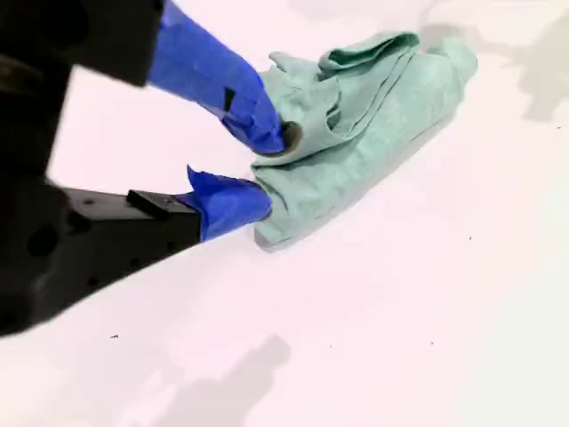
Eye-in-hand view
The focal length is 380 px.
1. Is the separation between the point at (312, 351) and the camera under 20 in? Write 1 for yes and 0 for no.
1
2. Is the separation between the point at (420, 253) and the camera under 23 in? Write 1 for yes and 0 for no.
1
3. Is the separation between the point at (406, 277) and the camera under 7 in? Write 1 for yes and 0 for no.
0
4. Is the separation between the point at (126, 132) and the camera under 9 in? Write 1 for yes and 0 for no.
0
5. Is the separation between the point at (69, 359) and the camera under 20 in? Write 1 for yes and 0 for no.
1
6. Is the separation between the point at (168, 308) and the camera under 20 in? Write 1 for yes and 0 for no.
1
